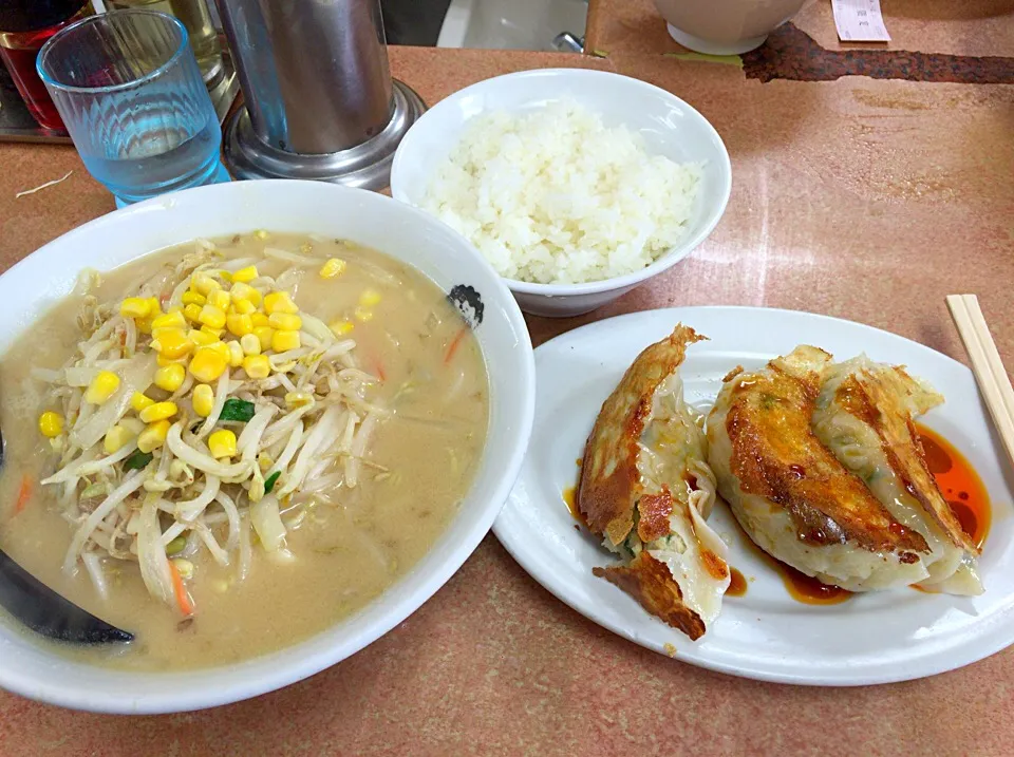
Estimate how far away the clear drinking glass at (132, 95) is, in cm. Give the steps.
Edge pixels: (99, 14), (165, 193)
Real size ≈ 9.9 cm
Size in the image = √((165 − 99)² + (193 − 14)²) = 191 px
Focal length ≈ 800 px
Depth = focal length × real size ÷ size in the image = 800 × 9.9 ÷ 191 = 41.5 cm
